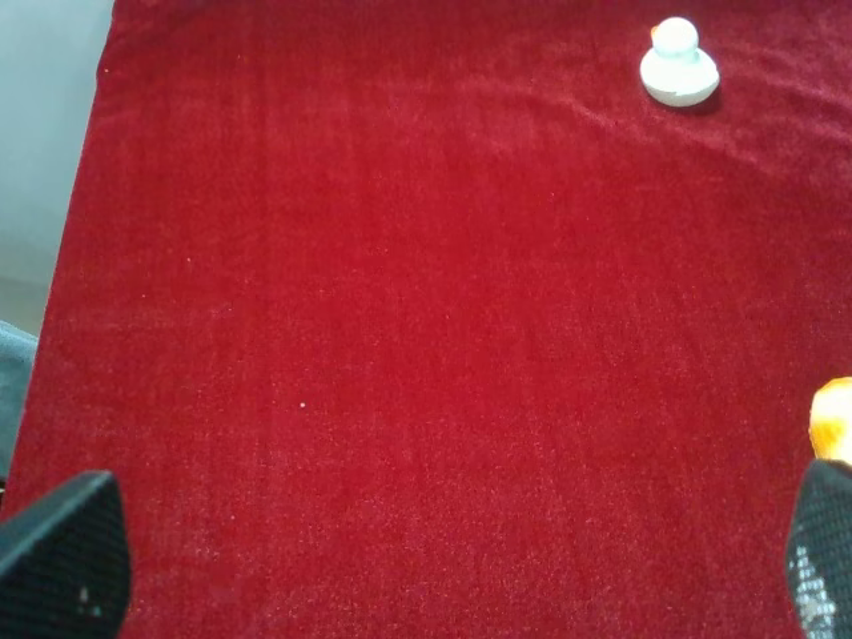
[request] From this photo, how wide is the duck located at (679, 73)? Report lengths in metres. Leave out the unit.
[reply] 0.042
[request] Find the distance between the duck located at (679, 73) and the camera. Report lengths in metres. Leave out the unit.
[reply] 0.520
